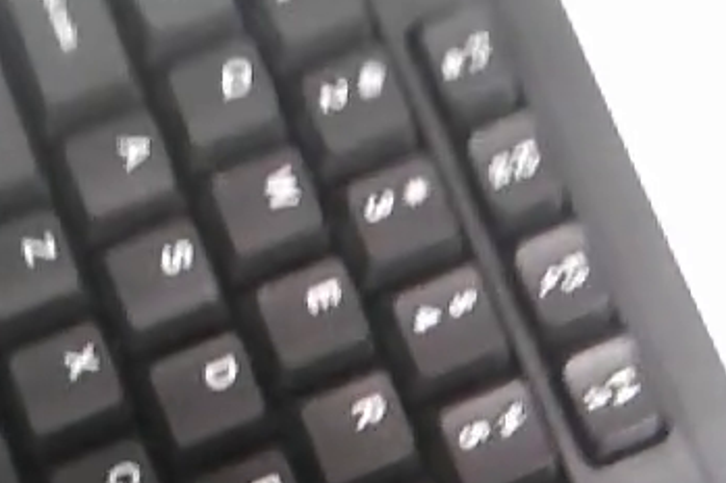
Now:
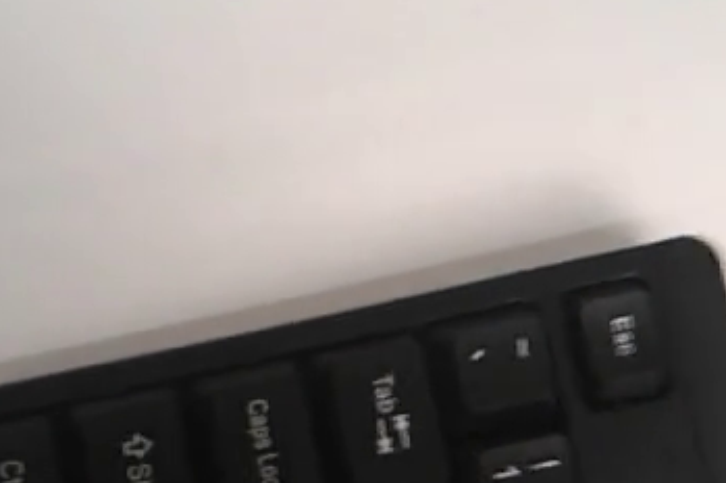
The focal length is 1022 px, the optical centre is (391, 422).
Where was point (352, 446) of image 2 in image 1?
[139, 0]
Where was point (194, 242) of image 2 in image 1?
out of view
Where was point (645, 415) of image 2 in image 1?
out of view
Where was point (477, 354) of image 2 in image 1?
out of view
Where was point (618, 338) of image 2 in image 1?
out of view
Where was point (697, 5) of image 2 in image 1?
out of view
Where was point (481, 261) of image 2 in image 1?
out of view
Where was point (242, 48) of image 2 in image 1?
out of view
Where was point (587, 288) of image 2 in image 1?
out of view
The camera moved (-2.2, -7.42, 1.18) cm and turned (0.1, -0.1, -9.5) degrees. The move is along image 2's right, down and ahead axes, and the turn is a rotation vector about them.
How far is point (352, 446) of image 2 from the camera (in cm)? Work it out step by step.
Same point in image 1: (139, 0)
Lens distortion: small
With the camera's turn undone = (139, 0) rotated by (-0.1, 0.1, 9.5) degrees = (214, -33)
Disparity in y = -33 - 446 = -479 px
Pixels from centre = -33 - 422 = -455 px
Depth = (focal length * move down - pixels from centre * move ahead) / disparity = (1022 * (-7.42) - (-455) * 1.18) / (-479) = (-7583.24 - (-536.9)) / (-479) = -7046.34 / (-479) = 14.7 cm
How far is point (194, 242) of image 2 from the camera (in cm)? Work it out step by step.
Same point in image 1: out of view, so can't triangulate
Estimated depth ≈ 17.0 cm
